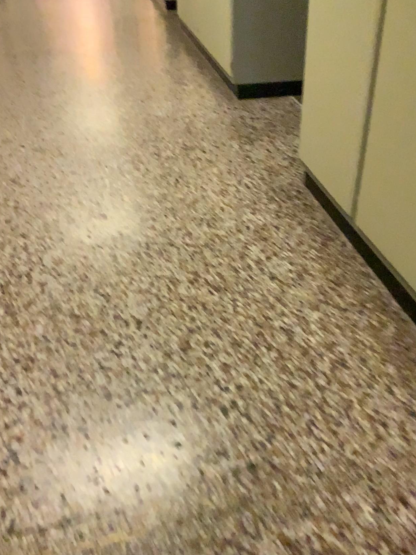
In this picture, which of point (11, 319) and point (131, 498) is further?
point (11, 319)

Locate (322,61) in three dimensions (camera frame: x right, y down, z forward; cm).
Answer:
(44, -84, 208)

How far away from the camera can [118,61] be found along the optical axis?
487cm

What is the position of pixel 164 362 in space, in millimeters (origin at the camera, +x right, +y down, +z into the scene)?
(-138, 269, 1682)

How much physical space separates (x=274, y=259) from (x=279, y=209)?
0.41 metres

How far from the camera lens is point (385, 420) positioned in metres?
1.46

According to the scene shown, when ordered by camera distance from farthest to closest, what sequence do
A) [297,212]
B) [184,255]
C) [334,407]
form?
[297,212] → [184,255] → [334,407]

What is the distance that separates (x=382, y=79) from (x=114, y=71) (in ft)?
11.2

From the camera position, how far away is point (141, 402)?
155 cm

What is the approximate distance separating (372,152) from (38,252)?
1.39 m

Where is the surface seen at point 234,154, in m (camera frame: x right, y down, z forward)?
(0.15, -0.68, 2.97)

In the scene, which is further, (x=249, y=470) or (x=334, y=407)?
(x=334, y=407)

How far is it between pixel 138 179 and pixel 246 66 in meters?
1.34

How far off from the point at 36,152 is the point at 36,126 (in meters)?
0.45

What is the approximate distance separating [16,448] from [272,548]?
727mm

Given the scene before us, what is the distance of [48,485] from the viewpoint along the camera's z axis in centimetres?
135

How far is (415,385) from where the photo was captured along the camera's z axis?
156 cm

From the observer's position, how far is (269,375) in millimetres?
1616

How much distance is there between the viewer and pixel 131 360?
1.70 meters

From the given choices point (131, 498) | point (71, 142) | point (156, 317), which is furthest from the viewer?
point (71, 142)

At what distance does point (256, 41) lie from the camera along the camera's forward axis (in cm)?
350

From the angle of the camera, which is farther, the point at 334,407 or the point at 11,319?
the point at 11,319

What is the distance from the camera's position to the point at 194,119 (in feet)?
11.4
